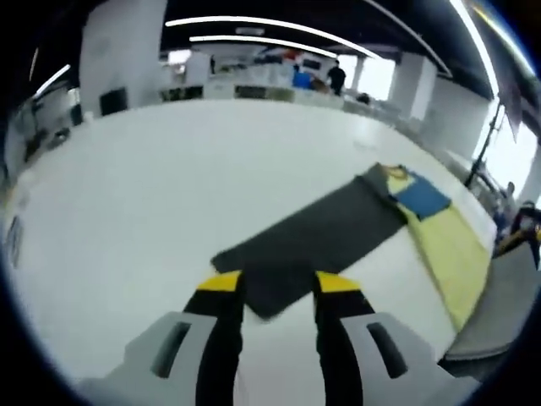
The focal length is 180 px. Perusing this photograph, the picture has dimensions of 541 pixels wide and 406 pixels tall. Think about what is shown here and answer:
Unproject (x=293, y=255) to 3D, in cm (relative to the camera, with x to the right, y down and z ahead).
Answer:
(2.0, 6.5, 19.9)

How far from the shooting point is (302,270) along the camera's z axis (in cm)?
18.4

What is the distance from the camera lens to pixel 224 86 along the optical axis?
6.024ft

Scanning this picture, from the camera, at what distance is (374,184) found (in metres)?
0.35

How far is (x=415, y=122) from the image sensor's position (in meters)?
2.77

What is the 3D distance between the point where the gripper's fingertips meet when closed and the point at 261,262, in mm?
65

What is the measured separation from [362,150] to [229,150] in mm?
404

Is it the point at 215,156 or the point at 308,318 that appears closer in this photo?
the point at 308,318

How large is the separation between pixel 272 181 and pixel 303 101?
230.7 centimetres

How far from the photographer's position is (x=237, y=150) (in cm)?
37.5

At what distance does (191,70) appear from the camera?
1593mm

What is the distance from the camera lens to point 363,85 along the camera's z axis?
4.80 metres

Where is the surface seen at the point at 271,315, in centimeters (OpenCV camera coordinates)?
(-0.4, 10.8, 14.1)

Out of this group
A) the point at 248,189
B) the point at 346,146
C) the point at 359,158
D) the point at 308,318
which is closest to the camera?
the point at 308,318

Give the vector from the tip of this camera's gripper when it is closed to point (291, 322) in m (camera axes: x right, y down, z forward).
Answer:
(0.016, 0.065, 0.014)

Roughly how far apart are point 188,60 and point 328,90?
1.98 meters

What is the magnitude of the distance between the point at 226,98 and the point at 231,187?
2.14 m

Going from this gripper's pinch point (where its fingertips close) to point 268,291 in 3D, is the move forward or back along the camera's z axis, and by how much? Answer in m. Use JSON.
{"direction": "forward", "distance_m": 0.035}

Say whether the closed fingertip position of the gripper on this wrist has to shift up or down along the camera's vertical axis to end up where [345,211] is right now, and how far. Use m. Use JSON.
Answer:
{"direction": "up", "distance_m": 0.030}

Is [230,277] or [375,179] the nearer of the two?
[230,277]

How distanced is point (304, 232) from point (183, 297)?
0.535 feet

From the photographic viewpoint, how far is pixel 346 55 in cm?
469.6

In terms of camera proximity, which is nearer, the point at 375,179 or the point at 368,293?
the point at 368,293

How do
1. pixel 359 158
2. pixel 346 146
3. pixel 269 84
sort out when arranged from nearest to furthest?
1. pixel 359 158
2. pixel 346 146
3. pixel 269 84

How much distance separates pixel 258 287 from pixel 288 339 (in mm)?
61

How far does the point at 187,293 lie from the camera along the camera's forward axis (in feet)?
0.46

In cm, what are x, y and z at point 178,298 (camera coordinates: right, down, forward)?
(-9.4, 9.6, 13.5)
